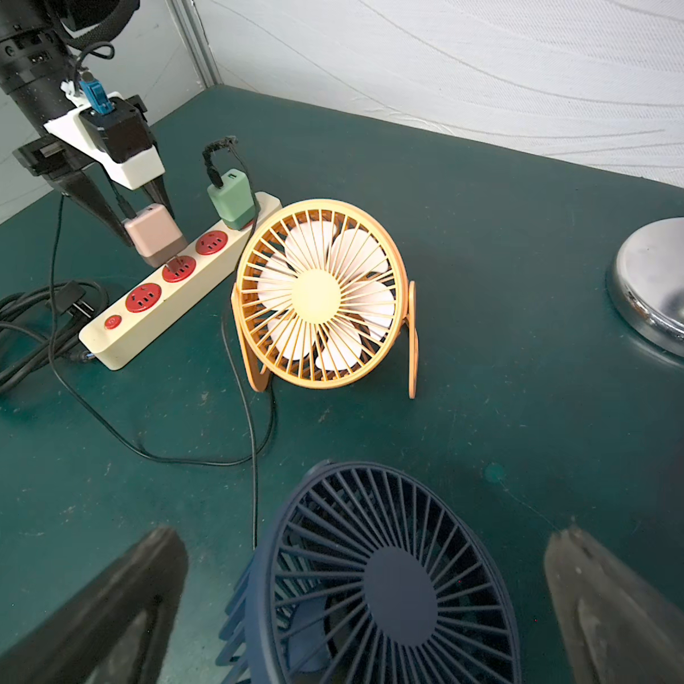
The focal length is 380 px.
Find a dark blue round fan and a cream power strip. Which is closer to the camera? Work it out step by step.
Dark blue round fan: at (370, 594), depth: about 16.7 cm
Cream power strip: at (142, 314), depth: about 39.0 cm
Compare the depths: 16.7 < 39.0
Answer: dark blue round fan
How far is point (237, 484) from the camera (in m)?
0.306
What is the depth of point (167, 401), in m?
0.359
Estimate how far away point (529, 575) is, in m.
0.248
